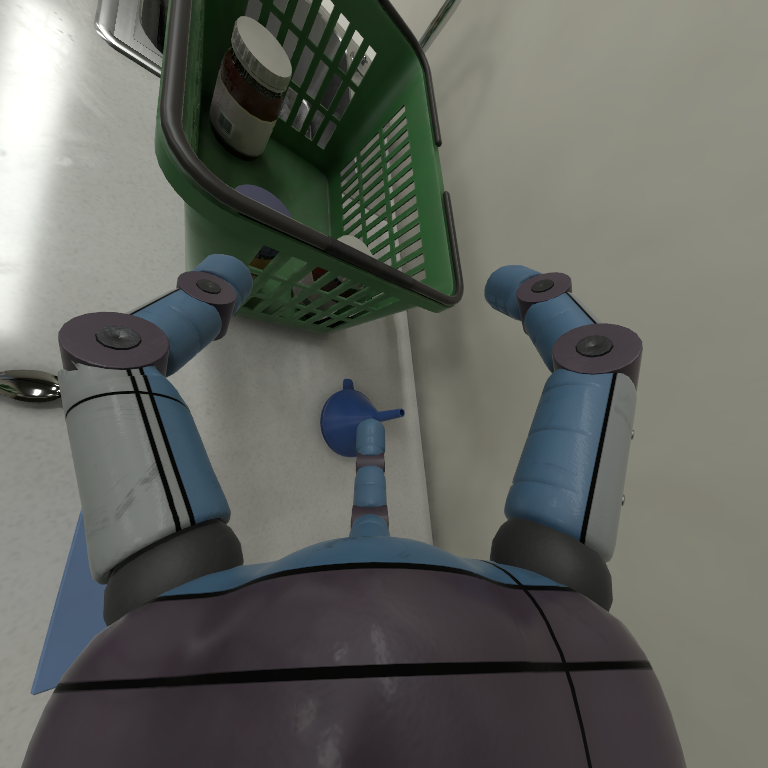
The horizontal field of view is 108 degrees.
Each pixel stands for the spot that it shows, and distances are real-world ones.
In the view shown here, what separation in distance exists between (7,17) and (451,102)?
66.0 cm

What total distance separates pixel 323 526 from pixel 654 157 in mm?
653

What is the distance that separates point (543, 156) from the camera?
0.444m

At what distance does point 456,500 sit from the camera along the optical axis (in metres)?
0.515

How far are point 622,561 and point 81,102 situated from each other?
2.763 ft

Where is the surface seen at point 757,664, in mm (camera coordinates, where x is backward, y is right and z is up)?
(-263, 356, -267)

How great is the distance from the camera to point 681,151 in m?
0.327

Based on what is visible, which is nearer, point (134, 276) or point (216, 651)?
point (216, 651)

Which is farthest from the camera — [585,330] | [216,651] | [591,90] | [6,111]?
[591,90]

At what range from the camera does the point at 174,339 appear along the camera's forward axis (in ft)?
0.231

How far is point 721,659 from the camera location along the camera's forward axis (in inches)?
10.98

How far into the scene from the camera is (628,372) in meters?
0.062

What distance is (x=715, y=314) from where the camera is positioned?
11.76 inches

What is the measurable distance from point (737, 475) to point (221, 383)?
22.81 inches

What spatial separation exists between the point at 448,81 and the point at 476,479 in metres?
0.841

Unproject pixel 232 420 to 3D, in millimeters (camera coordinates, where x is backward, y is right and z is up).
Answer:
(-354, -194, -47)

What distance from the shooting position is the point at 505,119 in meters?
0.498

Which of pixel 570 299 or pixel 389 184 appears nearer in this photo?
pixel 570 299

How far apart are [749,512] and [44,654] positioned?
1.802 ft

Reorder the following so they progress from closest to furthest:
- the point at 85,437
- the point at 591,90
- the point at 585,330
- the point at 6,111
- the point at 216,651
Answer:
the point at 216,651 → the point at 85,437 → the point at 585,330 → the point at 6,111 → the point at 591,90

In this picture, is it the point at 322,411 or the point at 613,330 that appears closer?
the point at 613,330

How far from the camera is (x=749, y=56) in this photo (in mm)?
294

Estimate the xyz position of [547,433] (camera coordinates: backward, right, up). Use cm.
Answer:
(-5.9, 3.5, -1.1)
